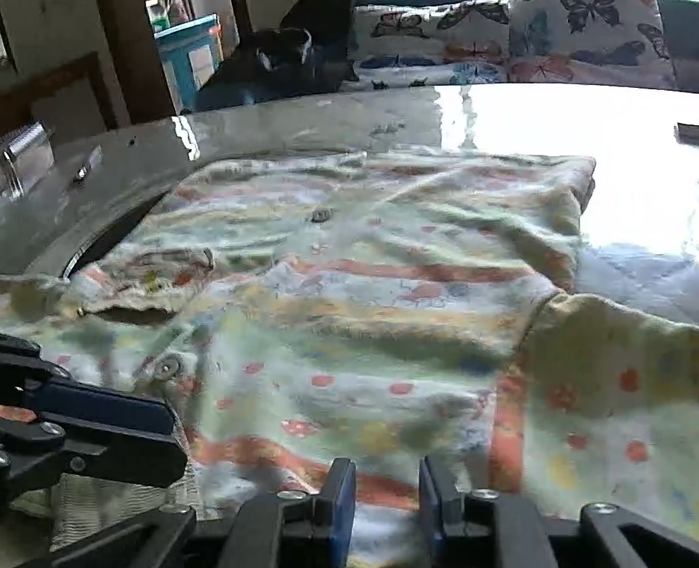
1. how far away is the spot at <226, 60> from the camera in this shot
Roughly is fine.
Looks like 164 cm.
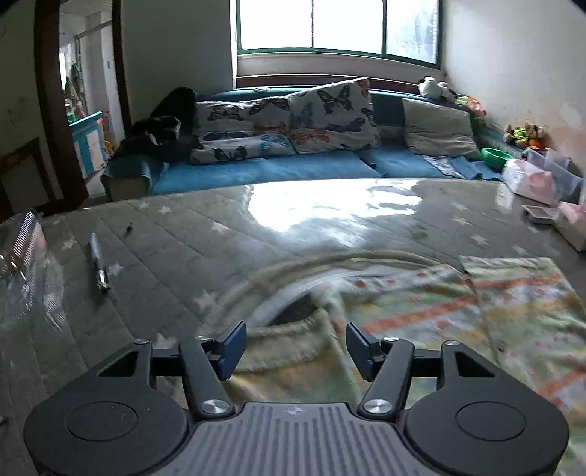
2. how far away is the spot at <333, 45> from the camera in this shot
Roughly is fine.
Looks like 219 cm.
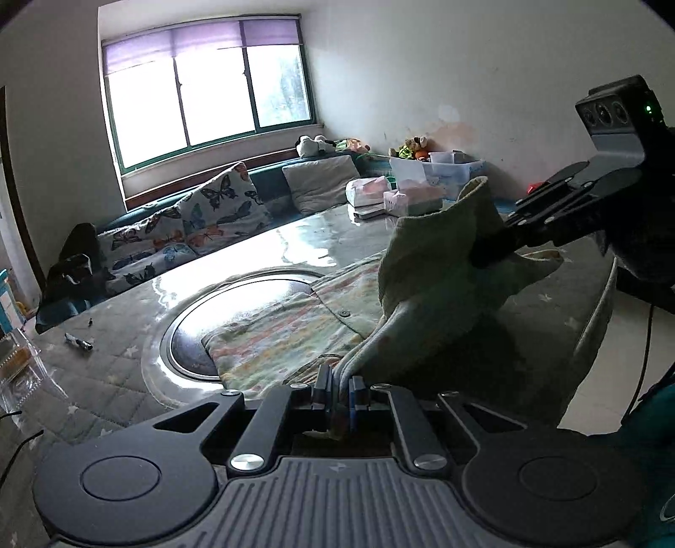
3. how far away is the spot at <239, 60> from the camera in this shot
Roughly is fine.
Looks like 234 cm.
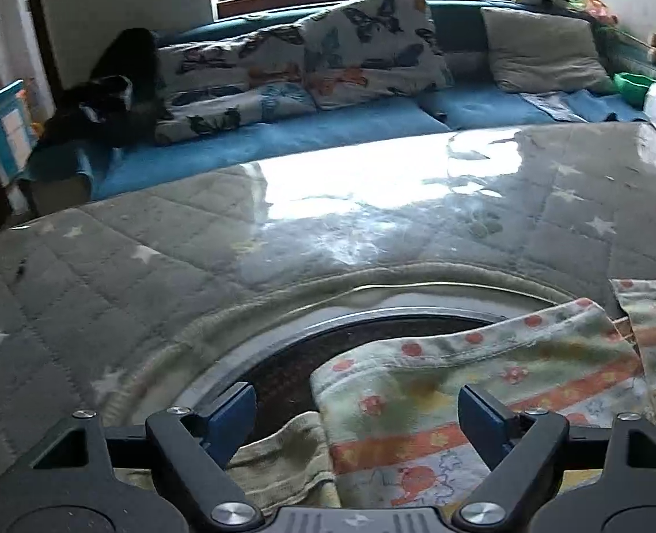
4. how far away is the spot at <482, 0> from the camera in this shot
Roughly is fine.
Looks like 168 cm.
